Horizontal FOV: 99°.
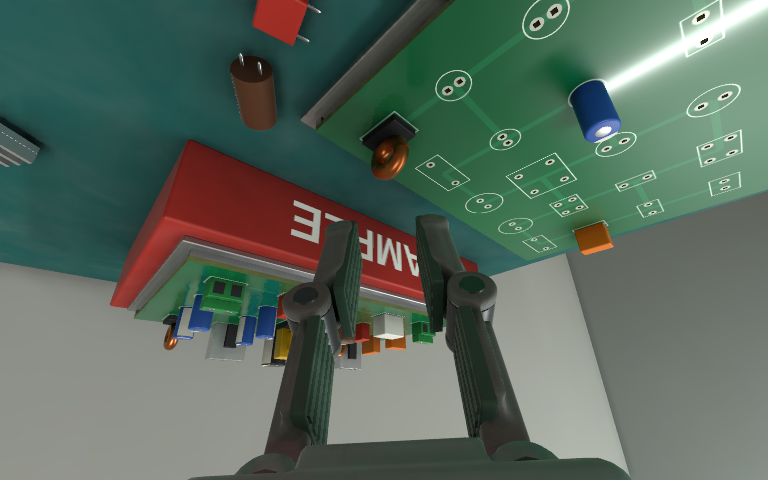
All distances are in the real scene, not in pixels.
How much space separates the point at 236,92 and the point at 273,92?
15mm

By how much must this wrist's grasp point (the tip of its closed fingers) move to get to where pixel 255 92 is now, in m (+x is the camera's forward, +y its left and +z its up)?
(-0.002, 0.054, 0.068)

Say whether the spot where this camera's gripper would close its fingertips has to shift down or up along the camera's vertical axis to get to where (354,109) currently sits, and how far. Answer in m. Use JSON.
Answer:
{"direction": "up", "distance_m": 0.067}

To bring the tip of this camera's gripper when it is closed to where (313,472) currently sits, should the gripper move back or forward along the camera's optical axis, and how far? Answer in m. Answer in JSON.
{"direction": "back", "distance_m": 0.085}

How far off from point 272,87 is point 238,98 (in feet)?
0.050

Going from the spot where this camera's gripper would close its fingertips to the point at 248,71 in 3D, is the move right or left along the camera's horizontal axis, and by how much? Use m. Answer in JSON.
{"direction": "left", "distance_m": 0.056}

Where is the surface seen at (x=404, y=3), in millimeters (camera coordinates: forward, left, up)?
(120, -7, 86)

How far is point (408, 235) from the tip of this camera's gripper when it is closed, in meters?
0.142

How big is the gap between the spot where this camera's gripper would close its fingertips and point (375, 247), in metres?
0.109

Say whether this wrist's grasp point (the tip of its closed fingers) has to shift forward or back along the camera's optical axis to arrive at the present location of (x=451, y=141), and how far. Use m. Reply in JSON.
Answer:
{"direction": "forward", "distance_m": 0.031}

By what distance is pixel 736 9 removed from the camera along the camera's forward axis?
113mm

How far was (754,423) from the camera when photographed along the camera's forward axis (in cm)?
102.1

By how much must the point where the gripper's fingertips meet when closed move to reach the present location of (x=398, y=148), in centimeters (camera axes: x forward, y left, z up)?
(1.1, -0.4, 4.9)

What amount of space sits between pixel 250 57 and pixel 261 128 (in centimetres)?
2.8

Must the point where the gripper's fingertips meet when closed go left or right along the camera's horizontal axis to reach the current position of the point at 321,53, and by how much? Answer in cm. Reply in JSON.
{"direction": "left", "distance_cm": 2.8}

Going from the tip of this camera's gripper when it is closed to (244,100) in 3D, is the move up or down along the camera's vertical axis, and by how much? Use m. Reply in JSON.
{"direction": "up", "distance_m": 0.066}

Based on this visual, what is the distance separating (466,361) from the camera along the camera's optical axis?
83 millimetres

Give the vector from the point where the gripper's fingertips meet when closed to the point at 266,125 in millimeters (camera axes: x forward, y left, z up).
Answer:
(15, 55, 61)

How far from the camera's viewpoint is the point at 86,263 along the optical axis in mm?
324

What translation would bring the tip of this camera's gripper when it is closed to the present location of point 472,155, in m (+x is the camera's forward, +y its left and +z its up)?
(0.041, -0.045, 0.054)
